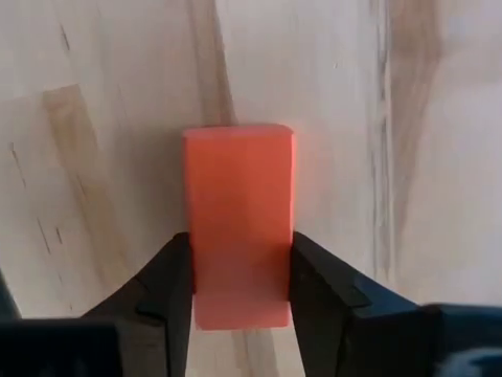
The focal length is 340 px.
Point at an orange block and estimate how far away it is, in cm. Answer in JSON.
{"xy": [237, 162], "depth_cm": 8.5}
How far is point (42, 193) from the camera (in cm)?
10.7
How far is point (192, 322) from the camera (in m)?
0.11
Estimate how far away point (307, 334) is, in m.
0.08
